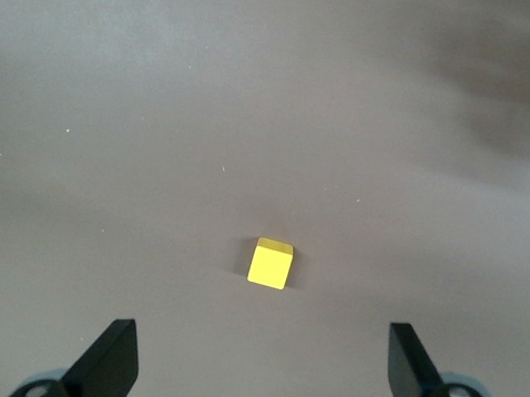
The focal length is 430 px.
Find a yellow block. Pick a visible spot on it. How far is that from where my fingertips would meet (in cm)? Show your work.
Where the fingertips would meet: at (267, 333), depth ~ 16.4 cm
Yellow block: at (272, 261), depth ~ 57.1 cm
Forward = object depth - fingertip depth = 57.1 - 16.4 = 40.7 cm
Right of the fingertips ~ -2.0 cm
Down from the fingertips ~ 5.2 cm
Distance = sqrt(forward**2 + right**2 + down**2) = sqrt(40.7**2 + (-2.0)**2 + 5.2**2) = 41.1 cm
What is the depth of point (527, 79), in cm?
57.9
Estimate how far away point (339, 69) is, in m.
0.580
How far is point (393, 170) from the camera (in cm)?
59.7
